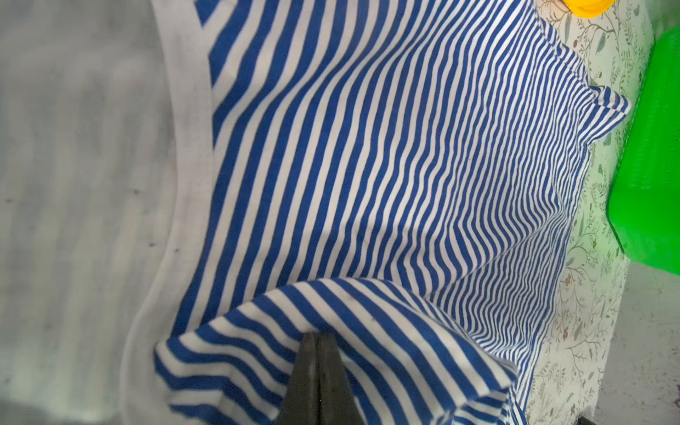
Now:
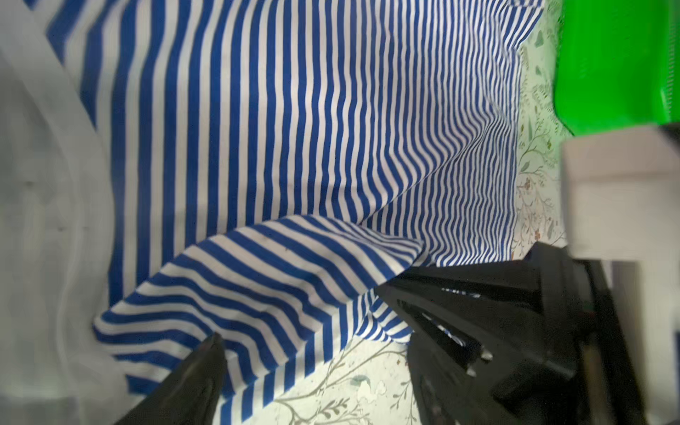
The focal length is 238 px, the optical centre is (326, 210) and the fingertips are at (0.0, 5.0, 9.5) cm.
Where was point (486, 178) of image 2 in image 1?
[534, 267]
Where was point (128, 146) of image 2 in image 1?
[234, 172]
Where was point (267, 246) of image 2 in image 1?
[353, 309]
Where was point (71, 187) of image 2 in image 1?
[174, 205]
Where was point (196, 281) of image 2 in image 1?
[270, 329]
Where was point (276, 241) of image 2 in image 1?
[362, 306]
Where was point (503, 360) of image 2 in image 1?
out of view
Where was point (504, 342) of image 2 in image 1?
out of view
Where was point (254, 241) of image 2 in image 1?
[339, 299]
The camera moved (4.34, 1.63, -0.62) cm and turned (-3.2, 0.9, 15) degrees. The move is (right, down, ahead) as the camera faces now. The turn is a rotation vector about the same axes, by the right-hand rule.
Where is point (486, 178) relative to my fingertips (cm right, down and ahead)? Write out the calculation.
Match in image 1: (534, 267)
Lens distortion: small
With the camera's turn undone = (534, 267) rotated by (3.2, -0.9, -15) degrees = (532, 199)
Disparity in x = 532 - 486 = 46 px
Pixels from centre = 532 - 326 = 206 px
Depth = (focal length * move right - pixels from centre * move ahead) / disparity = (238 * 4.34 - 206 * (-0.62)) / 46 = (1032.92 - (-127.72)) / 46 = 1160.64 / 46 = 25.2 cm
Right of the camera: about 17.0 cm
Down from the camera: about -3.2 cm
Offset = (right, down, depth) - fingertips = (17.0, -3.2, 25.2) - (0.0, 5.0, 9.5) = (17.0, -8.2, 15.7) cm
Would closing now pinch that exact spot? no
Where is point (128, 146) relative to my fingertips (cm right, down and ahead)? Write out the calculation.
Match in image 1: (234, 172)
Lens distortion: small
With the camera's turn undone = (234, 172) rotated by (3.2, -0.9, -15) degrees = (220, 184)
Disparity in x = 220 - 128 = 92 px
Pixels from centre = 220 - 326 = -106 px
Depth = (focal length * move right - pixels from centre * move ahead) / disparity = (238 * 4.34 - (-106) * (-0.62)) / 92 = (1032.92 - 65.72) / 92 = 967.2 / 92 = 10.5 cm
Right of the camera = (x - centre x) * depth / focal length = (128 - 326) * 10.5 / 238 = -8.7 cm
Down from the camera = (y - centre y) * depth / focal length = (146 - 210) * 10.5 / 238 = -2.8 cm
Offset = (right, down, depth) - fingertips = (-8.7, -2.8, 10.5) - (0.0, 5.0, 9.5) = (-8.7, -7.8, 1.0) cm
Would closing now pinch that exact spot? no
